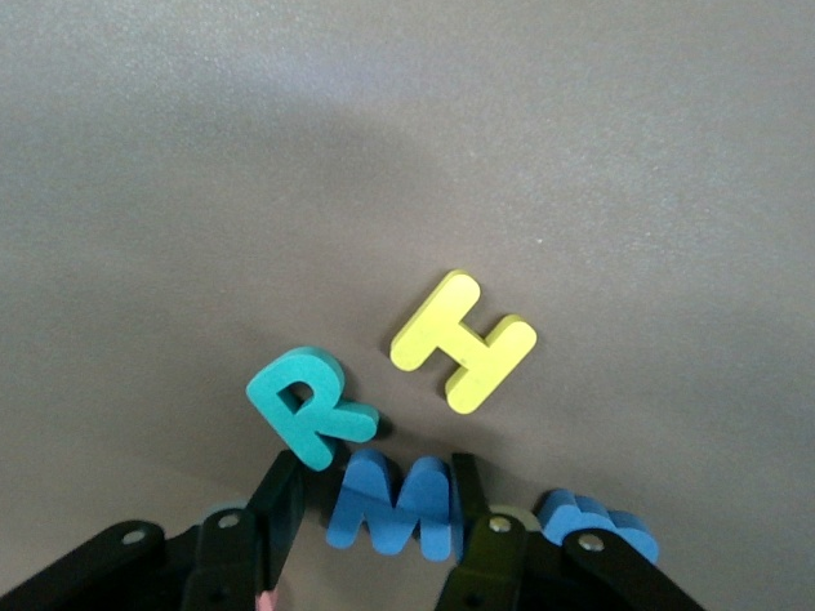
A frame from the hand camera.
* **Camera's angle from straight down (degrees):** 13
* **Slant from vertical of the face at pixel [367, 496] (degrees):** 88
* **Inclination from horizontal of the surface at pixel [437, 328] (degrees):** 2
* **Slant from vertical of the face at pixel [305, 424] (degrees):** 87
